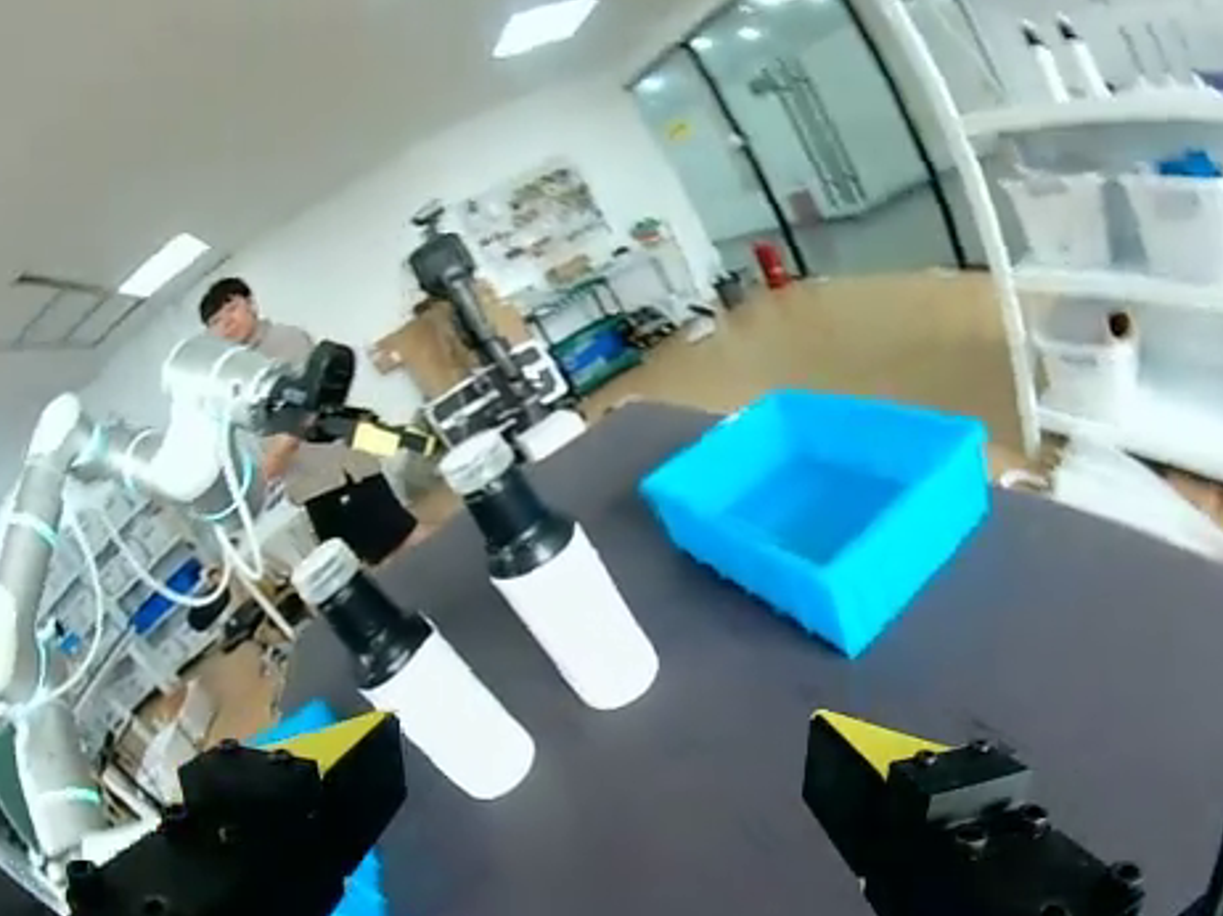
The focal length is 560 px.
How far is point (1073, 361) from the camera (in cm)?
104.7
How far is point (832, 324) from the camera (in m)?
3.037
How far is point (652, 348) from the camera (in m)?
4.442
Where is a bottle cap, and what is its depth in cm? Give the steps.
Position in the image: (480, 461)
Edges: (445, 481), (507, 445)
Apparent size = √((507 − 445)² + (481 − 445)²) = 72 px
Physical size ≈ 4.0 cm
Distance = focal length × physical size ÷ apparent size = 560 × 4.0 ÷ 72 = 31.1 cm
